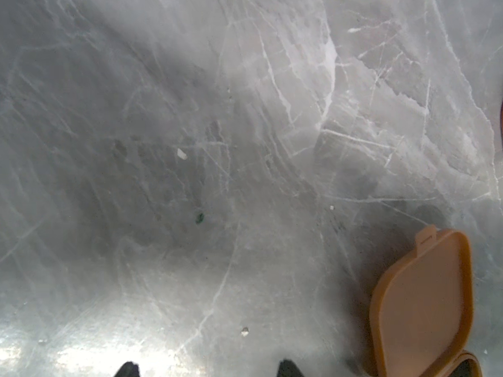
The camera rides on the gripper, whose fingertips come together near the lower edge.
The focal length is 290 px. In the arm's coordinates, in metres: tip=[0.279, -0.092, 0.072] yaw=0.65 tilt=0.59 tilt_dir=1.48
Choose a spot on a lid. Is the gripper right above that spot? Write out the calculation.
Lid: at (421, 310)
Spot straight below the gripper: (166, 312)
Error right in the picture ≈ 0.192 m
Error up in the picture ≈ -0.023 m
Picture right, in the arm's axes = (cos(yaw), sin(yaw)) = (cos(0.65), sin(0.65)) = (0.796, 0.605)
Picture up, in the arm's axes = (-sin(yaw), cos(yaw)) = (-0.605, 0.796)
Move = error right * picture right + error up * picture up = 0.192 * (0.796, 0.605) + (-0.023) * (-0.605, 0.796) = (0.167, 0.098) m
Goal = tip + move = (0.279, -0.092) + (0.167, 0.098) = (0.446, 0.006) m
Distance to move = sqrt(0.167^2 + 0.098^2) = 0.194 m
Lined up (within 0.02 m)? 0.194 >= 0.02, so no
